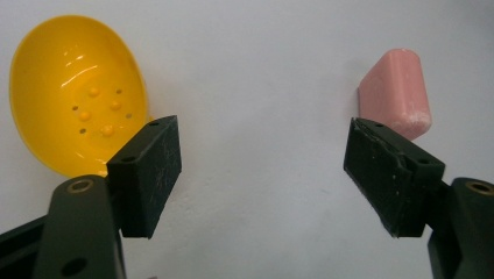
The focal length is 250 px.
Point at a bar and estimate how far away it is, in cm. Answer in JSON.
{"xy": [394, 92], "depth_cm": 18.9}
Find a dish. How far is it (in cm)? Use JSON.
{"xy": [75, 92], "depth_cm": 18.0}
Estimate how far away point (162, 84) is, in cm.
22.3
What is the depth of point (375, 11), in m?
0.31
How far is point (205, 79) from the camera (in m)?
0.23
